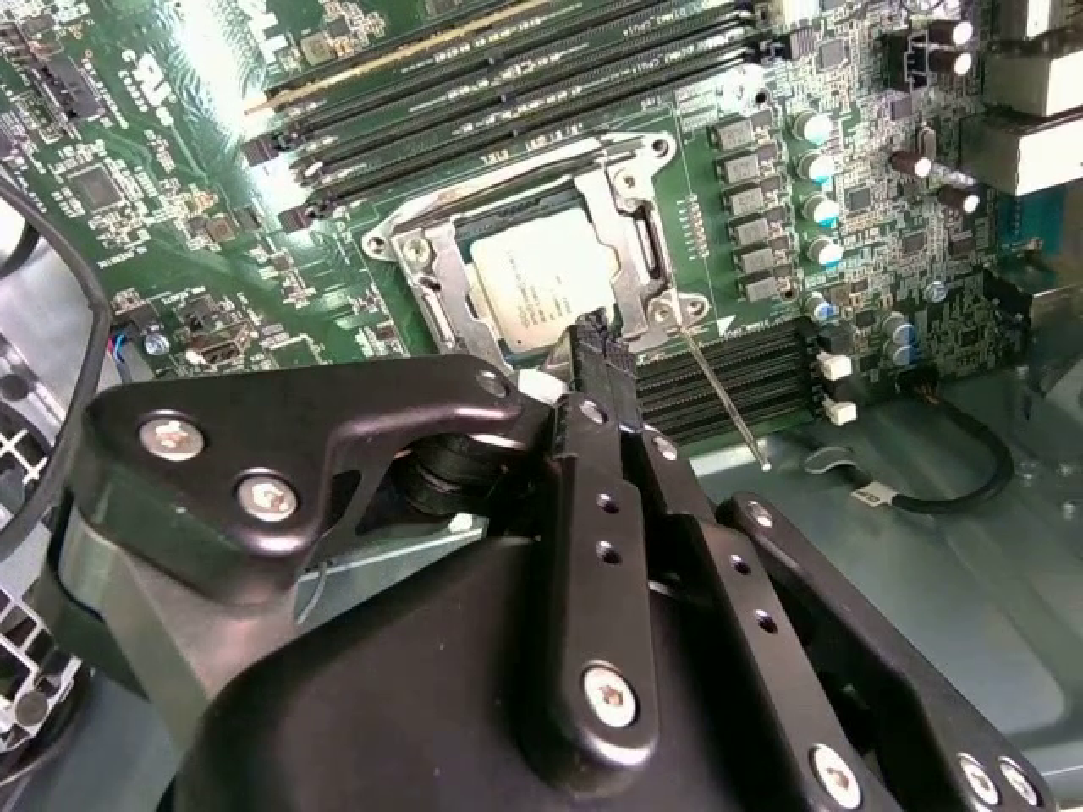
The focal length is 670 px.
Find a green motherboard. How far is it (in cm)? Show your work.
Position in the image: (227, 151)
Endpoints: (49, 213), (994, 213)
Span in pixels = 994 - 49 = 945 px
Actual span ≈ 30.4 cm
Distance = focal length * actual span / span in pixels = 670 * 30.4 / 945 = 21.6 cm
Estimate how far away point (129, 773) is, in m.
0.230
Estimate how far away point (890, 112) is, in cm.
20.1
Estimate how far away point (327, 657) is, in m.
0.061
